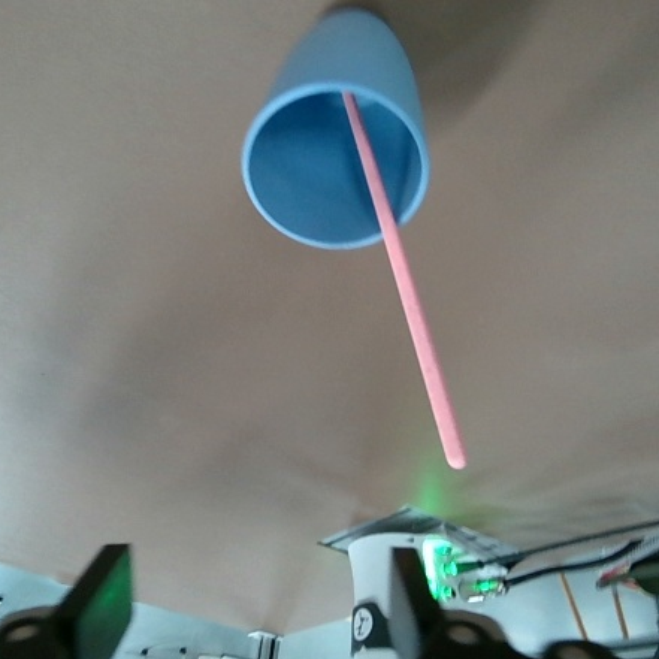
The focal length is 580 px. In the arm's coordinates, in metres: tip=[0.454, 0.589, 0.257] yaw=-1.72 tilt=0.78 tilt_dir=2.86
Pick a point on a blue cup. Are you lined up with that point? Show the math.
Blue cup: at (305, 180)
Spot straight below the gripper: (329, 168)
Error right in the image: about -0.011 m
Error up in the image: about -0.001 m
Image right, in the arm's axes = (cos(yaw), sin(yaw)) = (cos(-1.72), sin(-1.72)) = (-0.149, -0.989)
Image up, in the arm's axes = (-sin(yaw), cos(yaw)) = (0.989, -0.149)
Move = error right * image right + error up * image up = -0.011 * (-0.149, -0.989) + (-0.001) * (0.989, -0.149) = (0.001, 0.011) m
Target = tip + move = (0.454, 0.589) + (0.001, 0.011) = (0.455, 0.600) m
Distance to move = sqrt(0.001^2 + 0.011^2) = 0.011 m
Lined up (within 0.02 m)? 0.011 < 0.02, so yes
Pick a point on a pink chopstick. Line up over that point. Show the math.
Pink chopstick: at (444, 417)
Spot straight below the gripper: (329, 168)
Error right in the image: about 0.053 m
Error up in the image: about -0.003 m
Image right, in the arm's axes = (cos(yaw), sin(yaw)) = (cos(-1.72), sin(-1.72)) = (-0.149, -0.989)
Image up, in the arm's axes = (-sin(yaw), cos(yaw)) = (0.989, -0.149)
Move = error right * image right + error up * image up = 0.053 * (-0.149, -0.989) + (-0.003) * (0.989, -0.149) = (-0.011, -0.052) m
Target = tip + move = (0.454, 0.589) + (-0.011, -0.052) = (0.443, 0.537) m
Distance to move = sqrt((-0.011)^2 + (-0.052)^2) = 0.053 m
Lined up before the move (within 0.02 m)? 0.053 >= 0.02, so no
